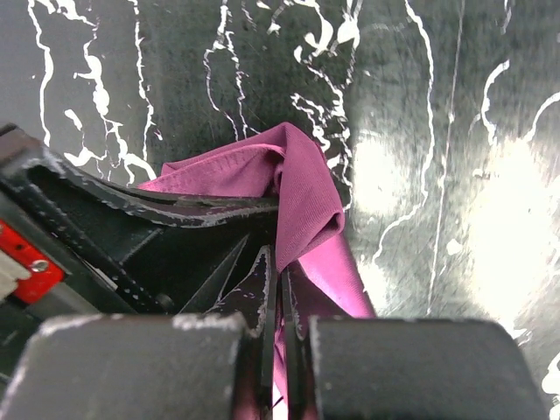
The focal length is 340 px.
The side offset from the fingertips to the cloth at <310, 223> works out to 1.1 centimeters right.
